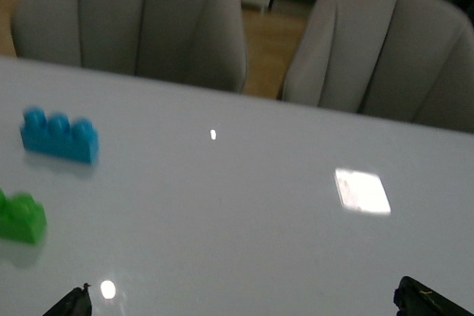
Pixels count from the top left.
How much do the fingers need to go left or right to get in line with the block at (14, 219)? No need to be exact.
left 20 cm
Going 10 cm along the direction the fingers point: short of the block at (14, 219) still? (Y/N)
Y
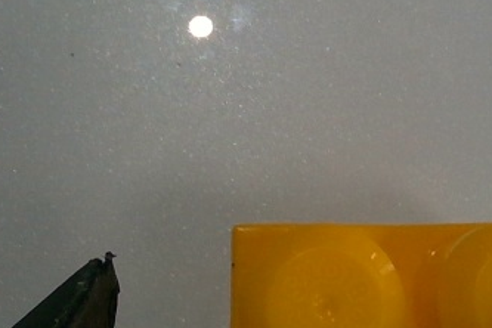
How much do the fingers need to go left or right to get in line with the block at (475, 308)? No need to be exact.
right 2 cm
